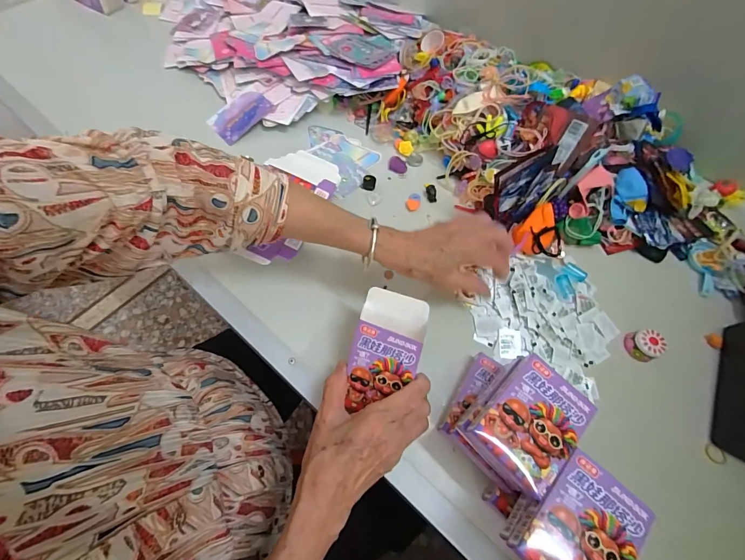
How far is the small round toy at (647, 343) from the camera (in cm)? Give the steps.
Edges: (623, 345), (666, 345)
Physical size ≈ 5.0 cm
Apparent size = 666 - 623 = 43 px
Focal length ≈ 360 px
Depth = focal length × physical size / apparent size = 360 × 5.0 / 43 = 41.9 cm
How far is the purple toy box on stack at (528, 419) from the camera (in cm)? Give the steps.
Edges: (567, 381), (493, 469)
Physical size ≈ 9.5 cm
Apparent size = √((567 - 493)² + (469 - 381)²) = 115 px
Depth = focal length × physical size / apparent size = 360 × 9.5 / 115 = 29.7 cm
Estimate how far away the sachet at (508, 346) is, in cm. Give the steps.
Edges: (509, 328), (509, 360)
Physical size ≈ 3.6 cm
Apparent size = 360 - 328 = 32 px
Depth = focal length × physical size / apparent size = 360 × 3.6 / 32 = 40.5 cm
